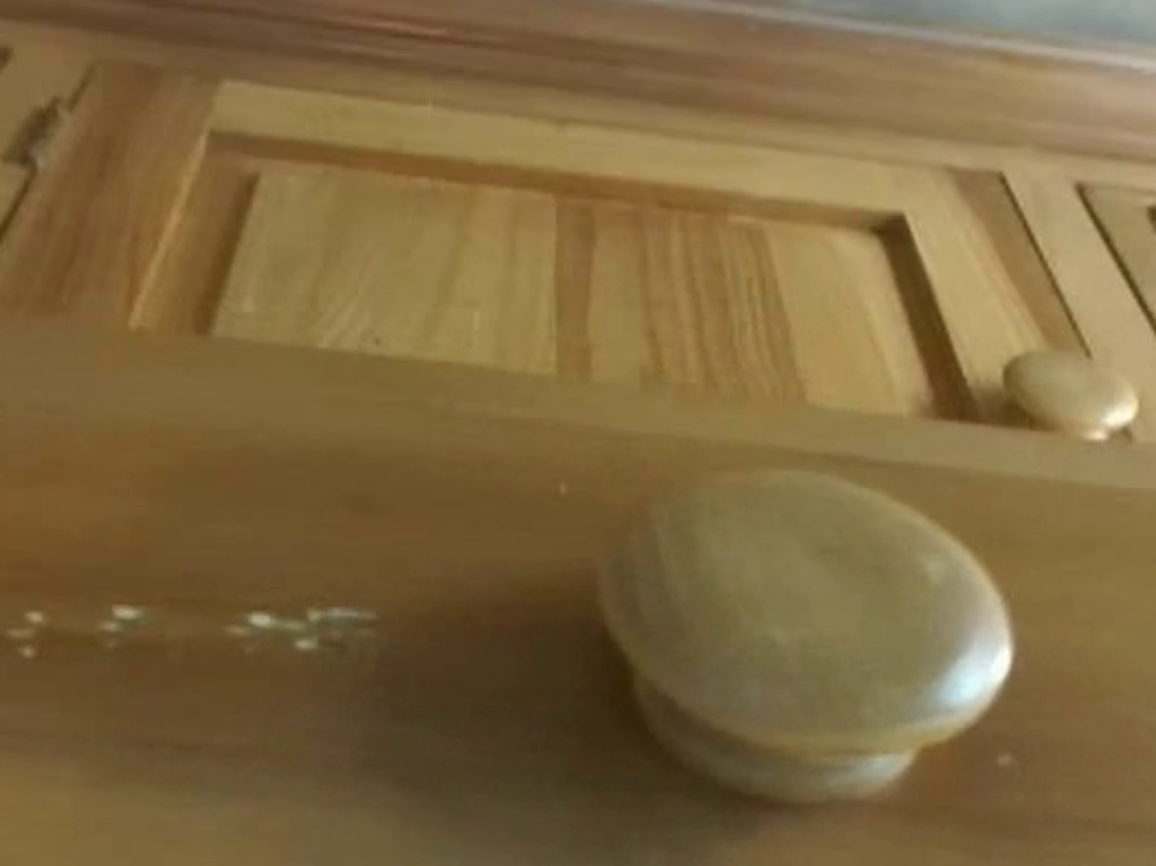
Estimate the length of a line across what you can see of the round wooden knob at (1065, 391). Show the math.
Real size ~ 4.4 cm
Opposite edges: (1006, 375), (1137, 412)
Size in pixels = sqrt((1137 - 1006)**2 + (412 - 375)**2) = 136 px
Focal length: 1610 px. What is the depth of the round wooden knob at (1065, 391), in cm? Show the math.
Depth = focal length * real size / size in pixels = 1610 * 4.4 / 136 = 52.1 cm
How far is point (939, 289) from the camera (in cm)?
59.5
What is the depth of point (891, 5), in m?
0.783
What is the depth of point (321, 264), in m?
0.549
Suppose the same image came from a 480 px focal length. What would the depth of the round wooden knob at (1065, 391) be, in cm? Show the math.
Depth = focal length * real size / size in pixels = 480 * 4.4 / 136 = 15.5 cm
